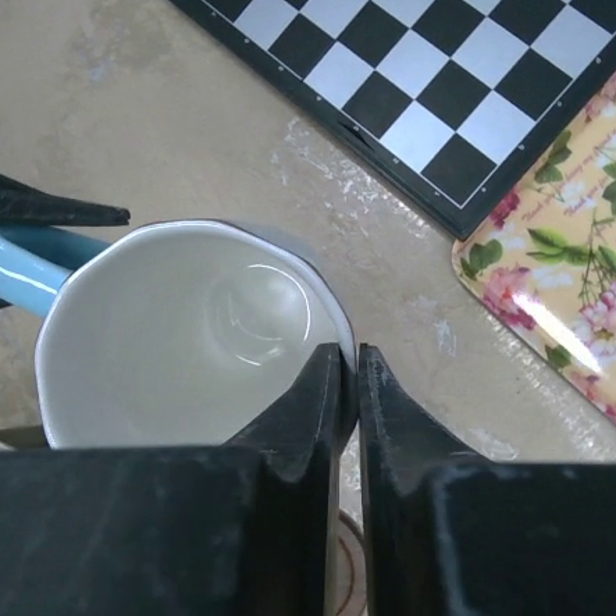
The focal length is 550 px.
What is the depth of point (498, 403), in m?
0.349
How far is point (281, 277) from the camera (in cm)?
17.9
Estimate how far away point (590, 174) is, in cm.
34.8
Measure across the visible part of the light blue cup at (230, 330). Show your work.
True size ≈ 7.8 cm
Endpoints: (39, 336), (349, 327)
Size in the image = √((349 − 39)² + (336 − 327)²) = 310 px
